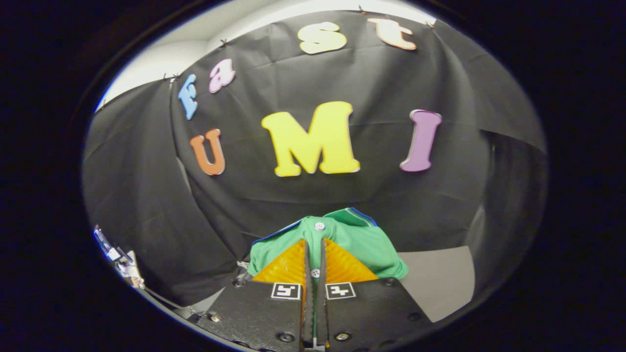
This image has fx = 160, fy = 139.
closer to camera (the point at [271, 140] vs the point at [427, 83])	point at [427, 83]
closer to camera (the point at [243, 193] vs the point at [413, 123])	point at [413, 123]
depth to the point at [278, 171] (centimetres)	69.0
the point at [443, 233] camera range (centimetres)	59.1
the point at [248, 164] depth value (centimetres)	72.3
